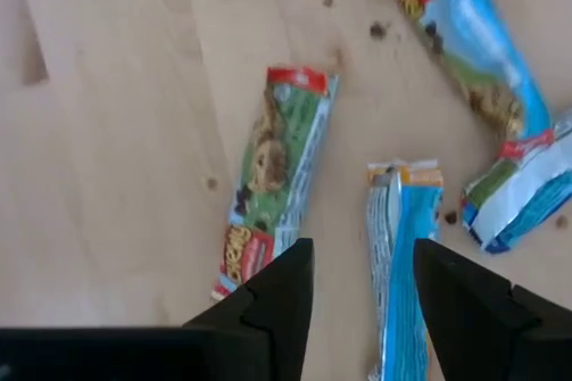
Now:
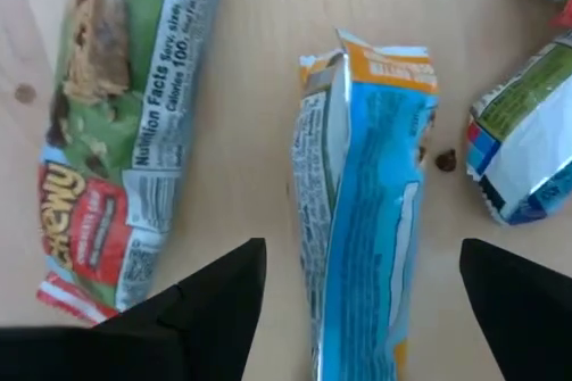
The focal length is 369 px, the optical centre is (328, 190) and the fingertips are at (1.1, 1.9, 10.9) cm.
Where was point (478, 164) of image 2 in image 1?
[468, 220]
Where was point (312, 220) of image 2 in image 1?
[379, 253]
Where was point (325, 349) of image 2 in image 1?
[388, 328]
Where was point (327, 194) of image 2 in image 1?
[388, 240]
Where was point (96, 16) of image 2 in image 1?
[271, 152]
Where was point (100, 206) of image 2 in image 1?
[258, 246]
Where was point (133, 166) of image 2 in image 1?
[279, 225]
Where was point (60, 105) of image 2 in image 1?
[245, 194]
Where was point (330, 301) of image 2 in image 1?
[390, 299]
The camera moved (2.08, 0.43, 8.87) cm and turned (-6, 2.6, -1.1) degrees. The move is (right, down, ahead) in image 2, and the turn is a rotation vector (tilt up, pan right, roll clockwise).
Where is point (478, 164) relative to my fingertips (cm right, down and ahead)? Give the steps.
In image 1: (468, 220)
Lens distortion: small
Corrected for the turn = (468, 220) rotated by (6, -2.6, 1.1) degrees = (448, 184)
Disparity in x = 448 − 478 = -30 px
Pixels from centre = 448 − 328 = 120 px
Depth = (focal length × move right − pixels from centre × move ahead) / disparity = (369 × 2.08 − 120 × 8.87) / (-30) = (767.52 − 1064.4) / (-30) = -296.88 / (-30) = 9.9 cm
Right of the camera = (x − centre x) × depth / focal length = (478 − 328) × 9.9 / 369 = 4.0 cm
Down from the camera = (y − centre y) × depth / focal length = (164 − 190) × 9.9 / 369 = -0.7 cm
Offset = (right, down, depth) − fingertips = (4.0, -0.7, 9.9) − (1.1, 1.9, 10.9) = (2.9, -2.6, -1.0) cm
Between the fingers? no
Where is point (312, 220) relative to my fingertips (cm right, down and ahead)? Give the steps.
In image 1: (379, 253)
Lens distortion: small
Corrected for the turn = (379, 253) rotated by (6, -2.6, 1.1) degrees = (361, 214)
Disparity in x = 361 − 312 = 49 px
Pixels from centre = 361 − 328 = 33 px
Depth = (focal length × move right − pixels from centre × move ahead) / disparity = (369 × 2.08 − 33 × 8.87) / 49 = (767.52 − 292.71) / 49 = 474.81 / 49 = 9.7 cm
Right of the camera = (x − centre x) × depth / focal length = (312 − 328) × 9.7 / 369 = -0.4 cm
Down from the camera = (y − centre y) × depth / focal length = (220 − 190) × 9.7 / 369 = 0.8 cm
Offset = (right, down, depth) − fingertips = (-0.4, 0.8, 9.7) − (1.1, 1.9, 10.9) = (-1.5, -1.1, -1.2) cm
Between the fingers? maybe
